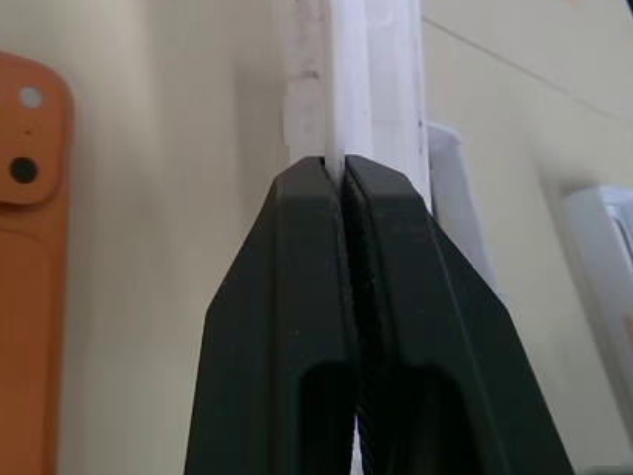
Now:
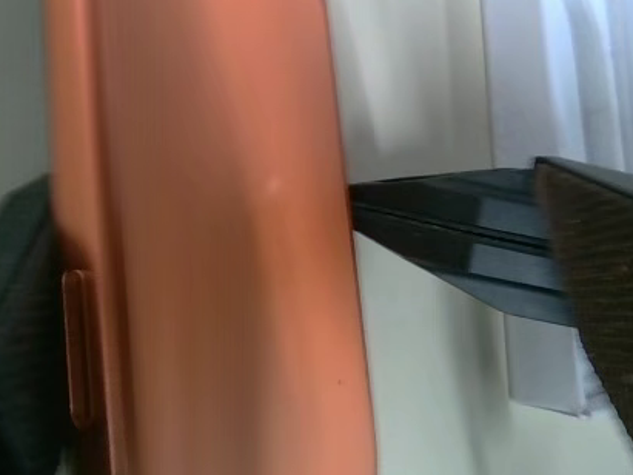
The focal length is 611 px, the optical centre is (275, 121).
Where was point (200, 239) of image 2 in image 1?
out of view
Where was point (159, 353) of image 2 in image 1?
out of view
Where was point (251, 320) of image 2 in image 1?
out of view
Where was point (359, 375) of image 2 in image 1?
out of view
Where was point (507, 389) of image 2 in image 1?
out of view
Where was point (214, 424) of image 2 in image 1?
out of view
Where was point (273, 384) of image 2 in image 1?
out of view
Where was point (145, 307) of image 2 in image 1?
out of view
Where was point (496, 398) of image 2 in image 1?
out of view
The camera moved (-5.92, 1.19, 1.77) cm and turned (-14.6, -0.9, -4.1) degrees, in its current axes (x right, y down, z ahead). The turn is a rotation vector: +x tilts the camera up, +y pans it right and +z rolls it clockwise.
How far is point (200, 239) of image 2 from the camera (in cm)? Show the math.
In image 1: out of view, so can't triangulate
Depth by eye ≈ 8.8 cm
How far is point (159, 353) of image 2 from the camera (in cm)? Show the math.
In image 1: out of view, so can't triangulate
Depth by eye ≈ 7.5 cm
